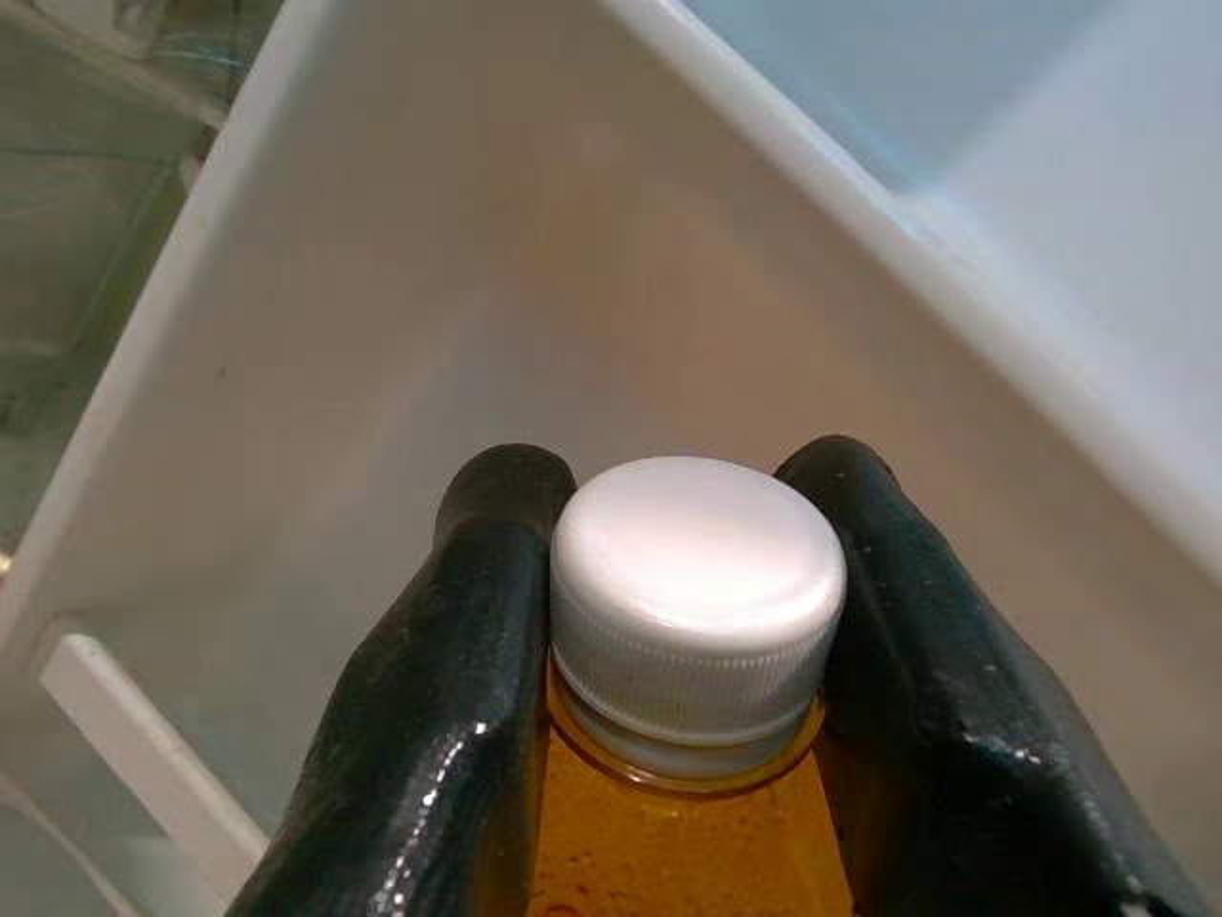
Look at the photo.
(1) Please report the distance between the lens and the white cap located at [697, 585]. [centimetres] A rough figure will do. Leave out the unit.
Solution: 7
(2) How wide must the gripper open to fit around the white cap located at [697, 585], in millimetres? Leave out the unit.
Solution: 25
